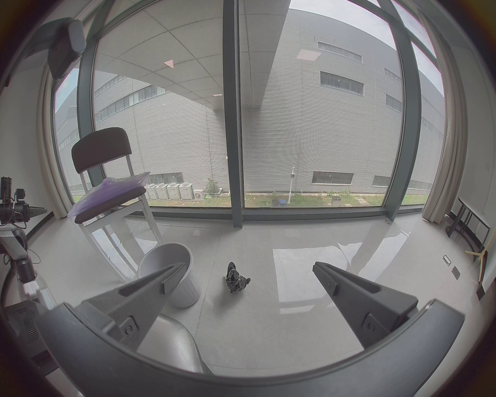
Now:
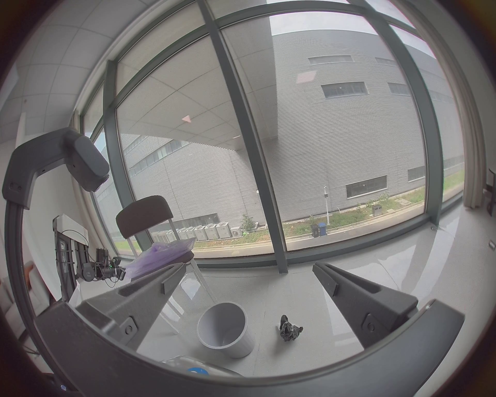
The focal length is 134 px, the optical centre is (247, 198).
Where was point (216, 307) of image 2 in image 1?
[161, 247]
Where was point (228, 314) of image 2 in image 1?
[173, 255]
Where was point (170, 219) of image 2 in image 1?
[128, 157]
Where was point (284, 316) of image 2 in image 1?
[231, 263]
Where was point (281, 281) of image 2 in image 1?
[234, 235]
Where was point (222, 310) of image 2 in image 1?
[167, 251]
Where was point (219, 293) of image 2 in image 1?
[170, 241]
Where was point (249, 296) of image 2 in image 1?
[200, 245]
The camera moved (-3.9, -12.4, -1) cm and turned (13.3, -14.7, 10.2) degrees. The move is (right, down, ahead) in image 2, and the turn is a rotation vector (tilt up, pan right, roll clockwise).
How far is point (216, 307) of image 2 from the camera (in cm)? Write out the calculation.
In image 1: (161, 247)
Lens distortion: too large to triangulate
Estimated depth ≈ 50.9 cm
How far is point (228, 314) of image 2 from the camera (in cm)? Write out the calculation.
In image 1: (173, 255)
Lens distortion: too large to triangulate
Estimated depth ≈ 52.0 cm
